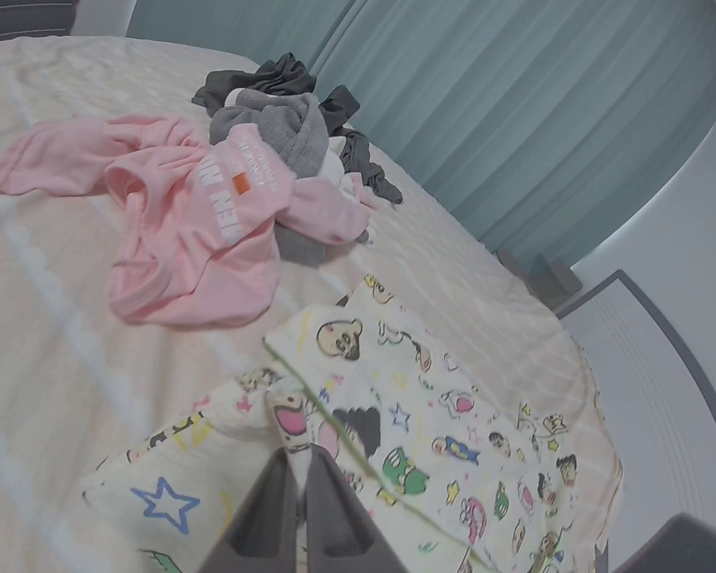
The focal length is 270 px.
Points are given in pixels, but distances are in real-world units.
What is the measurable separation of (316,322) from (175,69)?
28.66 inches

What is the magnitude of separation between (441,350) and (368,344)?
139mm

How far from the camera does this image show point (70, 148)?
0.14 m

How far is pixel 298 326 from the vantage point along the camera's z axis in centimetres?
21.0

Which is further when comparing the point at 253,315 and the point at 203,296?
the point at 253,315

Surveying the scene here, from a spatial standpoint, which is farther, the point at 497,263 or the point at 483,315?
the point at 497,263

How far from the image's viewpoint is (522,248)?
1.52 meters

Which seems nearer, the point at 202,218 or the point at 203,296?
the point at 203,296

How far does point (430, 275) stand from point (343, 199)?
25.2 cm

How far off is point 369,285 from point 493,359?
12.32 inches

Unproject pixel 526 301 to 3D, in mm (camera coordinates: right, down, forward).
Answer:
(552, 40, 848)

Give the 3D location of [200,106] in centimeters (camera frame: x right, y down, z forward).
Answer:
(-26.8, -33.7, 39.6)

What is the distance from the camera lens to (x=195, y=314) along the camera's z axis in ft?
0.54

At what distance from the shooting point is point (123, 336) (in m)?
0.13

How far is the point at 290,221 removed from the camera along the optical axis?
246 mm

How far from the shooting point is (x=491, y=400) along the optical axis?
0.38 m

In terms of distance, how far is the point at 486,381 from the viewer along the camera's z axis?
415 millimetres

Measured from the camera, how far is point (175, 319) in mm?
155

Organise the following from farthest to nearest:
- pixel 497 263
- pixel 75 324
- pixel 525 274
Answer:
pixel 525 274 → pixel 497 263 → pixel 75 324

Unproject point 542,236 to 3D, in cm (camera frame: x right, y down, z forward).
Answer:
(105.7, -28.9, 145.1)

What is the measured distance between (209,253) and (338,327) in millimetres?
123

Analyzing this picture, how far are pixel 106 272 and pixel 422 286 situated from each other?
1.386 ft

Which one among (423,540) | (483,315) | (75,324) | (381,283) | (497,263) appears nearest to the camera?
(75,324)
